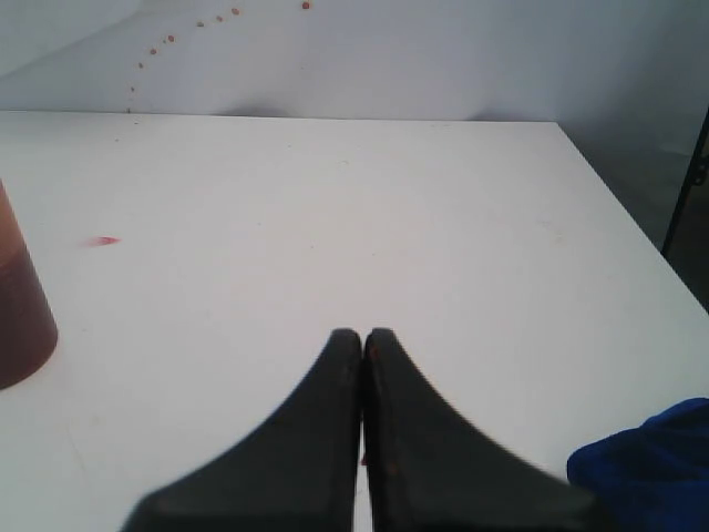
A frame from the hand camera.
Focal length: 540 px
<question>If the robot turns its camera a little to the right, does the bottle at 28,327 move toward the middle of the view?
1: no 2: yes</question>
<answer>1: no</answer>
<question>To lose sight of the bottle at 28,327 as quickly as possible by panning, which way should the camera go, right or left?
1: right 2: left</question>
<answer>1: right</answer>
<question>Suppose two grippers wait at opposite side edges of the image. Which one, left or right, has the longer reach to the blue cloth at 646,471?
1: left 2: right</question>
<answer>1: left</answer>
